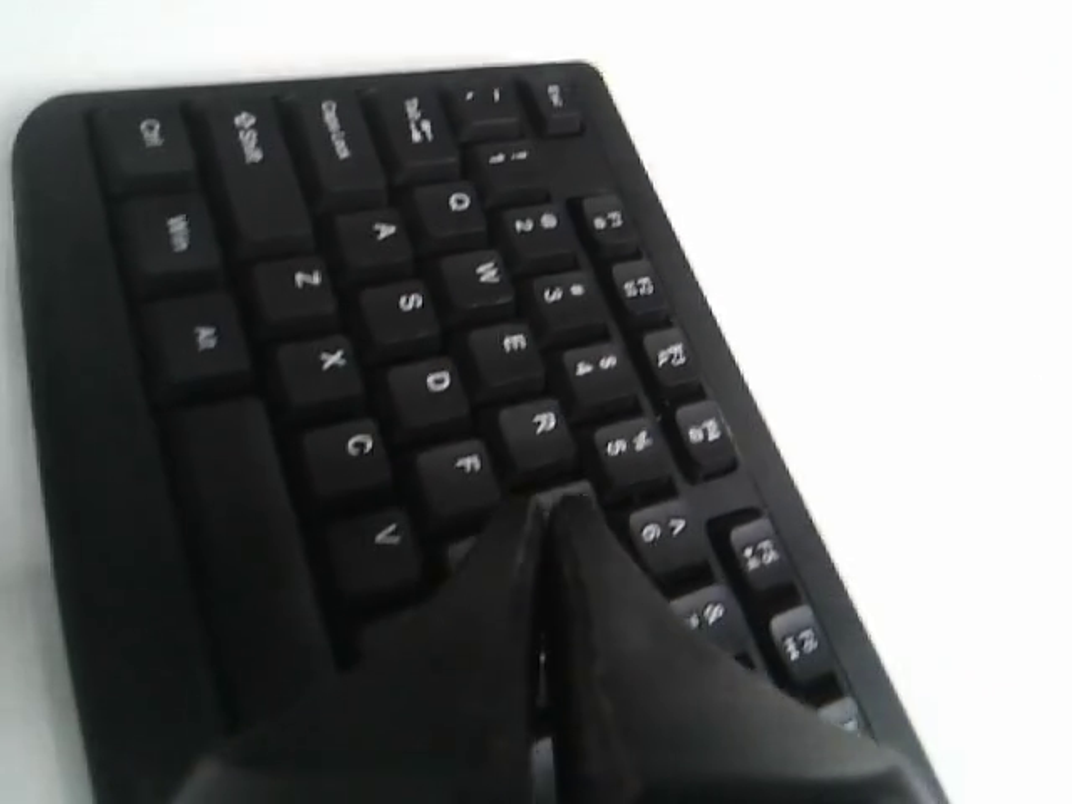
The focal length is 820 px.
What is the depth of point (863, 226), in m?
0.266
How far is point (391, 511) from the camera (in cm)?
15.5
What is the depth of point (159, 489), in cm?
14.7
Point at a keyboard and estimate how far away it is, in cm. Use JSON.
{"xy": [340, 314], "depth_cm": 17.1}
